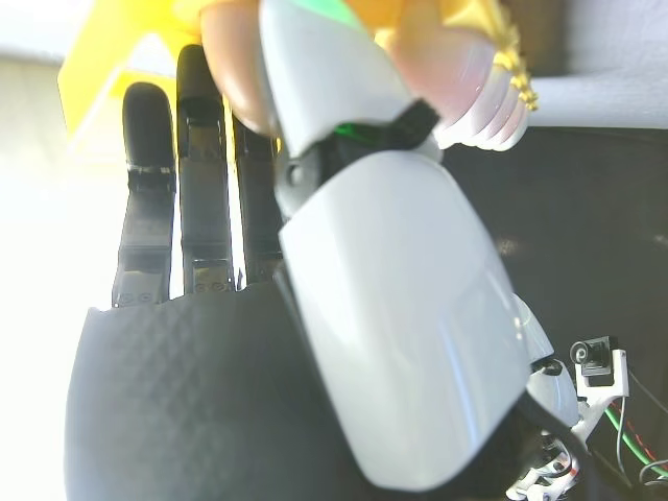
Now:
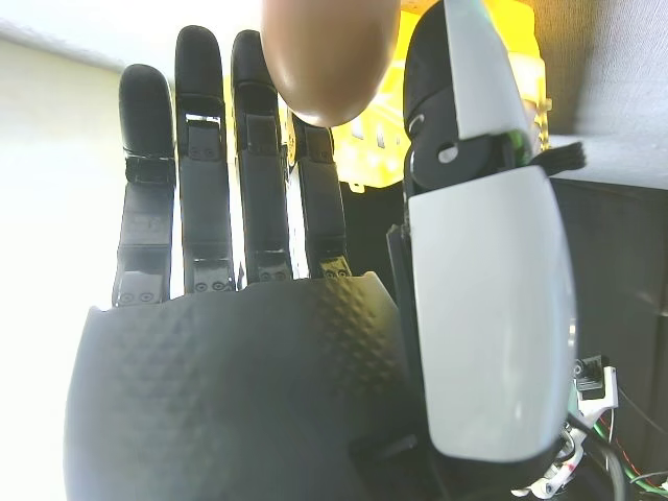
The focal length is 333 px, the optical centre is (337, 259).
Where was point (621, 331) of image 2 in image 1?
[633, 288]
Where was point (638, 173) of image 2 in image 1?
[650, 114]
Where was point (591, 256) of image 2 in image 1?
[599, 210]
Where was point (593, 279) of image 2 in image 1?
[602, 234]
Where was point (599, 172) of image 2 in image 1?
[605, 116]
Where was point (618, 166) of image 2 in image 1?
[626, 108]
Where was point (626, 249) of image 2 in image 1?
[639, 200]
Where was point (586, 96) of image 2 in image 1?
[572, 20]
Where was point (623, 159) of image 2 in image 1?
[631, 99]
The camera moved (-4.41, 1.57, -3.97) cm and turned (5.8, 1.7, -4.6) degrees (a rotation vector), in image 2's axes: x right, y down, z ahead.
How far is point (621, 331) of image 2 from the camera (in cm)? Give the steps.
Same point in image 1: (633, 288)
Lens distortion: too large to triangulate
Depth: about 67.8 cm
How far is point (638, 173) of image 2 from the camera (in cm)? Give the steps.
Same point in image 1: (650, 114)
Lens distortion: too large to triangulate
Depth: about 43.5 cm
